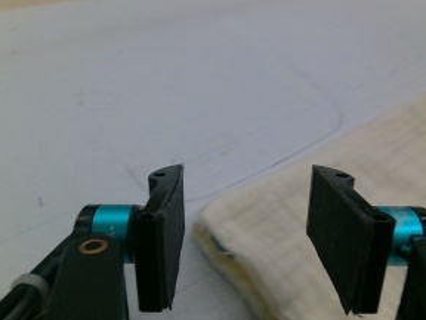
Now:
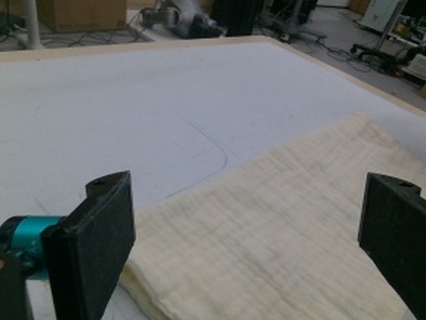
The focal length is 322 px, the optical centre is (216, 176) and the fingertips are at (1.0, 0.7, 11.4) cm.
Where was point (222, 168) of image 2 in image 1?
[338, 127]
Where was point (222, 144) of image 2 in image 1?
[338, 97]
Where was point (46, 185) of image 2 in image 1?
[134, 148]
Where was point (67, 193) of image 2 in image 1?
[157, 157]
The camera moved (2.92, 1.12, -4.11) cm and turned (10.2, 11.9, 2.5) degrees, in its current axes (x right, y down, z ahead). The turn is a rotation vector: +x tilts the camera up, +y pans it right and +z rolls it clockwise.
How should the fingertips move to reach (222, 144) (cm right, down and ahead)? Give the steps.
Match in image 1: (338, 97)
Lens distortion: small
Without the rotation = (338, 97) rotated by (-10.2, -11.9, -2.5) degrees = (262, 155)
Parallax in x = 262 − 222 = 40 px
Pixels from centre = 262 − 216 = 46 px
Depth = (focal length × move right − pixels from centre × move ahead) ÷ parallax = (322 × 2.92 − 46 × (-4.11)) ÷ 40 = (940.24 − (-189.06)) ÷ 40 = 1129.3 ÷ 40 = 28.2 cm
Right of the camera = (x − centre x) × depth ÷ focal length = (222 − 216) × 28.2 ÷ 322 = 0.5 cm
Down from the camera = (y − centre y) × depth ÷ focal length = (144 − 176) × 28.2 ÷ 322 = -2.8 cm
Offset = (right, down, depth) − fingertips = (0.5, -2.8, 28.2) − (1.0, 0.7, 11.4) = (-0.5, -3.5, 16.8) cm
Between the fingers? no
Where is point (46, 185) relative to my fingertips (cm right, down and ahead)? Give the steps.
Match in image 1: (134, 148)
Lens distortion: small
Without the rotation = (134, 148) rotated by (-10.2, -11.9, -2.5) degrees = (57, 211)
Parallax in y = 211 − 185 = 26 px
Pixels from centre = 211 − 176 = 35 px
Depth = (focal length × move down − pixels from centre × move ahead) ÷ parallax = (322 × 1.12 − 35 × (-4.11)) ÷ 26 = (360.64 − (-143.85)) ÷ 26 = 504.49 ÷ 26 = 19.4 cm
Right of the camera = (x − centre x) × depth ÷ focal length = (46 − 216) × 19.4 ÷ 322 = -10.2 cm
Down from the camera = (y − centre y) × depth ÷ focal length = (185 − 176) × 19.4 ÷ 322 = 0.5 cm
Offset = (right, down, depth) − fingertips = (-10.2, 0.5, 19.4) − (1.0, 0.7, 11.4) = (-11.2, -0.2, 8.0) cm
Between the fingers? no
